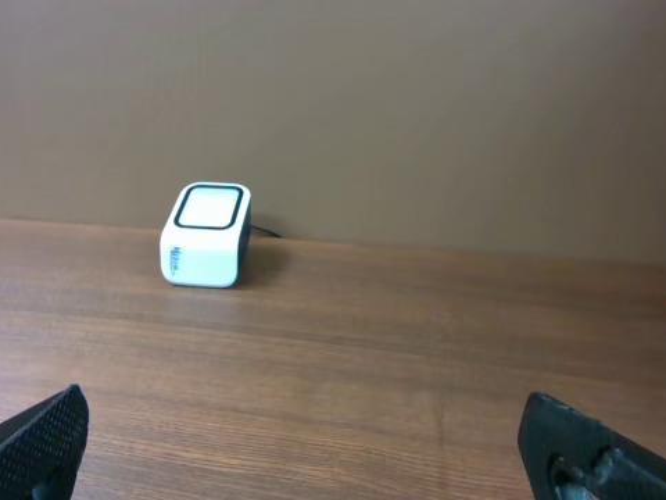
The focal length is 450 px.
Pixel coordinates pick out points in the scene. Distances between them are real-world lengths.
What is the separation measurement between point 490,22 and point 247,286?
406mm

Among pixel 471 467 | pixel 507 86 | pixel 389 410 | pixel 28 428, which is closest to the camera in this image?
pixel 28 428

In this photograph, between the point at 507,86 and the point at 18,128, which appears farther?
the point at 18,128

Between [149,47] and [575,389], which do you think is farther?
[149,47]

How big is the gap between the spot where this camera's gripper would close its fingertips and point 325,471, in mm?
238

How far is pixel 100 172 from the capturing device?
0.62 meters

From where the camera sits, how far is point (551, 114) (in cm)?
55.2

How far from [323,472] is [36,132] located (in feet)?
1.98

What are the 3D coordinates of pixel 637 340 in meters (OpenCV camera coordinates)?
(0.300, 0.090, 0.462)

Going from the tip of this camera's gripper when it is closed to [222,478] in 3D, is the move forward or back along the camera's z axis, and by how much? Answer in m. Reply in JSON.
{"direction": "forward", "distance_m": 0.197}

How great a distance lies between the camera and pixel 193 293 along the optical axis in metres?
0.50

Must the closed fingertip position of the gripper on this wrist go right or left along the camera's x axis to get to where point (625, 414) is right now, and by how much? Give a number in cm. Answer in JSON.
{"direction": "right", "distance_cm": 23.7}

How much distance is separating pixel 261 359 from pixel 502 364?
218mm

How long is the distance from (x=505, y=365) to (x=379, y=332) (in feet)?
0.39

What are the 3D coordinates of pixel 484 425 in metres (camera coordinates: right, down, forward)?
(0.115, 0.133, 0.349)

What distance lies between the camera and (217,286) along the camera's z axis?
1.668 feet

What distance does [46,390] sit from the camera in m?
0.35

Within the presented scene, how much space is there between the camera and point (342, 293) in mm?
514

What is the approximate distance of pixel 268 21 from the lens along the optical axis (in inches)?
20.75

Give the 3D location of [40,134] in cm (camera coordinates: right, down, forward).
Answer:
(-41.4, -16.4, 60.7)

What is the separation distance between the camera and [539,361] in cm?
42.4

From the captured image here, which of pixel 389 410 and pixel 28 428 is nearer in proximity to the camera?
pixel 28 428

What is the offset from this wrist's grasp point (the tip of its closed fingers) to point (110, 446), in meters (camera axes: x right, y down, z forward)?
(-0.151, 0.104, 0.212)

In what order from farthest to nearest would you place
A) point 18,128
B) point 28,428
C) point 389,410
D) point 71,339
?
1. point 18,128
2. point 71,339
3. point 389,410
4. point 28,428

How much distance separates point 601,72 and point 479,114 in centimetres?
13.7

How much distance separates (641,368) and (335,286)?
304 millimetres

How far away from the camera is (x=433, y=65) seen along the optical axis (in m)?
0.54
